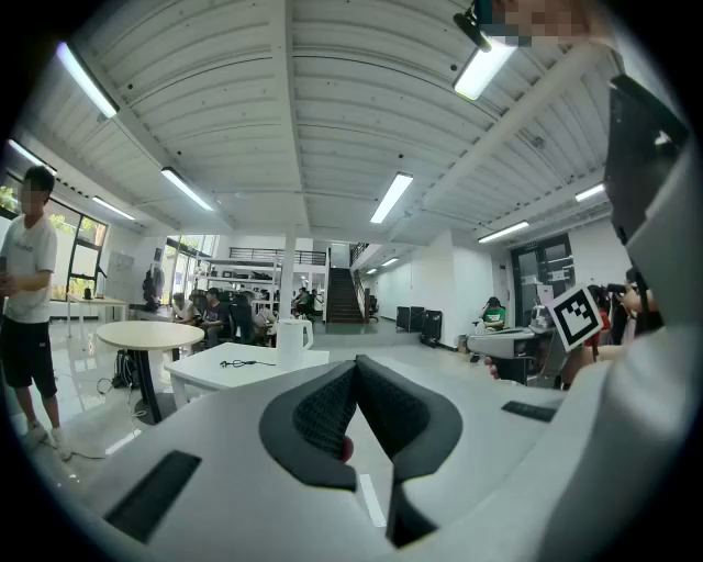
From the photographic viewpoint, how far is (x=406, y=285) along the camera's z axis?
4.812m

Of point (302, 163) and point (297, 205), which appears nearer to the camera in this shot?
point (302, 163)

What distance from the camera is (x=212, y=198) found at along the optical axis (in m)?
2.202

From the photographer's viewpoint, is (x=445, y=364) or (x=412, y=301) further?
(x=412, y=301)

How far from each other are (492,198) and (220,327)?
4.700 metres

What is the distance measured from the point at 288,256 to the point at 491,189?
385.2 centimetres

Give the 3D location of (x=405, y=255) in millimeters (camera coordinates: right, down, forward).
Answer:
(1652, -863, 4899)

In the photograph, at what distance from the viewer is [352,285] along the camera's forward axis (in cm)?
620.8

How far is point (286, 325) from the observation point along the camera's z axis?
772 millimetres

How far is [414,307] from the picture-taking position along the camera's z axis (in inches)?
156.18

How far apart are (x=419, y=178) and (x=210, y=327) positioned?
3.641 m

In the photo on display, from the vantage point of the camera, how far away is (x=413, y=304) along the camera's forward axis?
447.8 centimetres

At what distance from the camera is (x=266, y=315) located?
107.84 inches

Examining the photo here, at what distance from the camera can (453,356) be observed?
2713mm

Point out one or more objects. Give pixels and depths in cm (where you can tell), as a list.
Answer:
- white rectangular table (224, 370): 59.3 cm
- dark pedestal (145, 379)

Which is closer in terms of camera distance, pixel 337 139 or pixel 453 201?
pixel 337 139

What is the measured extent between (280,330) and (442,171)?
240.7 cm

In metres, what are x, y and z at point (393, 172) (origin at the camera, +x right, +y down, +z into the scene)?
(0.533, -1.413, 1.850)
